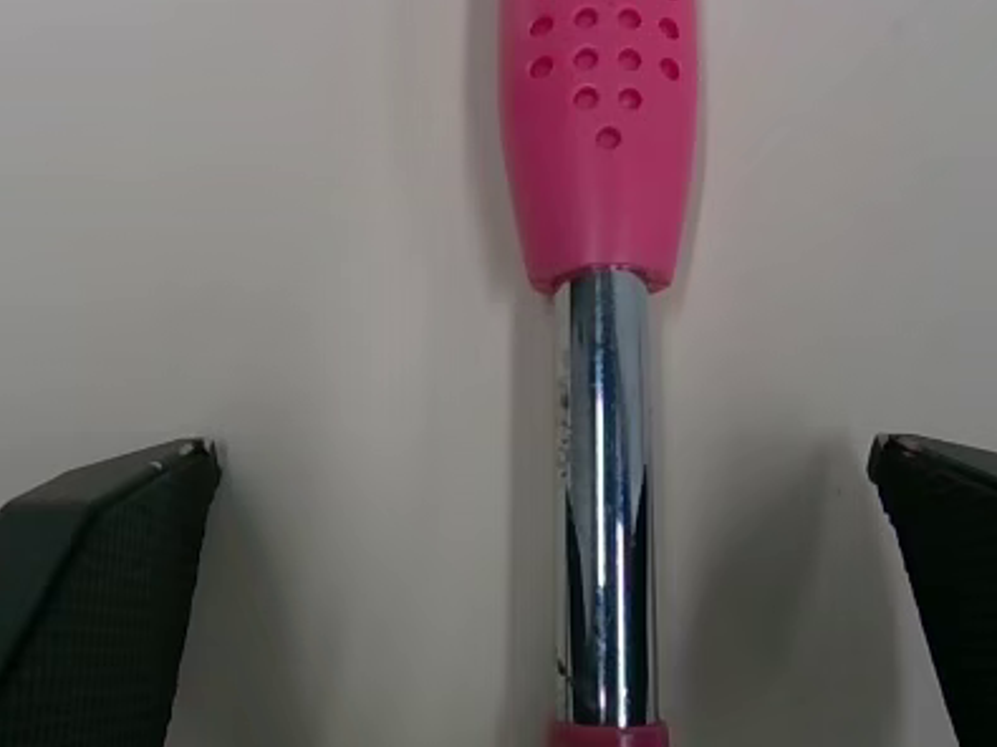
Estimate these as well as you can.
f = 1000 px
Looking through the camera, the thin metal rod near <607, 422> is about nine centimetres away.
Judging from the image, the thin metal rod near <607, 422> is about four centimetres long.
